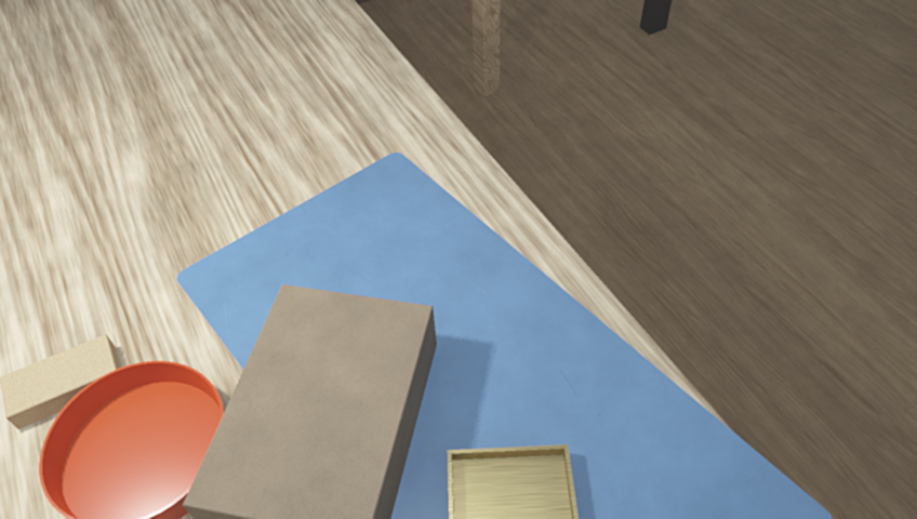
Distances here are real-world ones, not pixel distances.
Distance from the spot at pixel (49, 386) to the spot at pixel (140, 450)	3.7 in
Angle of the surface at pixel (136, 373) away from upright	5 deg
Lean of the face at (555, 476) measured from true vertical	90 deg
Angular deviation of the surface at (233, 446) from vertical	90 deg
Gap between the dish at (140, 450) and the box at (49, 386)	0.2 in
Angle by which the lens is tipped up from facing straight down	40 deg
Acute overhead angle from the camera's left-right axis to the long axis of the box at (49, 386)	28 deg
